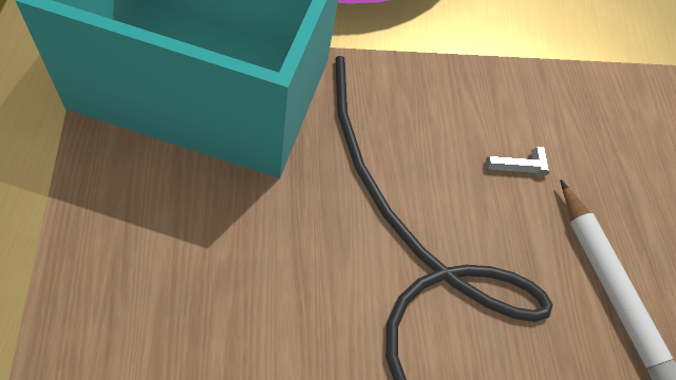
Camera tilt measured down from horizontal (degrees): 60
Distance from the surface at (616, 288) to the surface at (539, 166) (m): 0.080
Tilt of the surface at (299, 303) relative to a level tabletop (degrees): 0
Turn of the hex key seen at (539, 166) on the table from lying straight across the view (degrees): 0
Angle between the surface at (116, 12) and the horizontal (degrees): 90
